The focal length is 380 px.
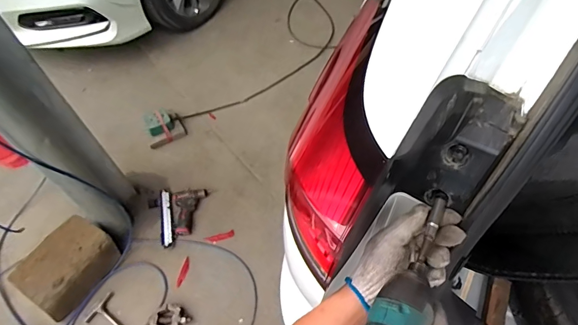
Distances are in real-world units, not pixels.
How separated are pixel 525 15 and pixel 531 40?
0.97 inches

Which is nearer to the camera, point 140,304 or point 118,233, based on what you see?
point 140,304

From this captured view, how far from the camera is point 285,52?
229.7cm

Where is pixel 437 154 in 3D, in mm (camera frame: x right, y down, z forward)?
(160, -8, 389)

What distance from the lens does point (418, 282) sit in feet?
1.134

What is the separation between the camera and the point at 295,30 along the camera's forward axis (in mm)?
2595

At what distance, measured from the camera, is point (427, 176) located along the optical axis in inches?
16.12

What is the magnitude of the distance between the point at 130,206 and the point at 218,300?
0.581m

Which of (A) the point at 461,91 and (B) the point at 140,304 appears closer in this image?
(A) the point at 461,91

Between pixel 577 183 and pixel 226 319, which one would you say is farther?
pixel 226 319

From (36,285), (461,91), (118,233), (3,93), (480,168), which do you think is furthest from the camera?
(118,233)

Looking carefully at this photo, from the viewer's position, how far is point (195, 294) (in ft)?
4.929

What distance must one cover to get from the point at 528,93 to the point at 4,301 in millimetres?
1858

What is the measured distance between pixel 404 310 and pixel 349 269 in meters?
0.106

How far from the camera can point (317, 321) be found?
1.284 feet

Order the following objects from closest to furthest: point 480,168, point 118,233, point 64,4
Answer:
1. point 480,168
2. point 118,233
3. point 64,4

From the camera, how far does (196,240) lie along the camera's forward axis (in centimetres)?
162.5

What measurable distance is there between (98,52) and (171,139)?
66.7 centimetres

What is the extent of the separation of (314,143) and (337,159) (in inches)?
1.18

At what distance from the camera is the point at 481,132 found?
0.362 meters

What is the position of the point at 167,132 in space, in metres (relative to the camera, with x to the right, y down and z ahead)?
(-0.571, -0.140, 1.923)

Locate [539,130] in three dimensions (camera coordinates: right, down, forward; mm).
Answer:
(230, -30, 323)

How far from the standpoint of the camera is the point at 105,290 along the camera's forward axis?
151.9 cm
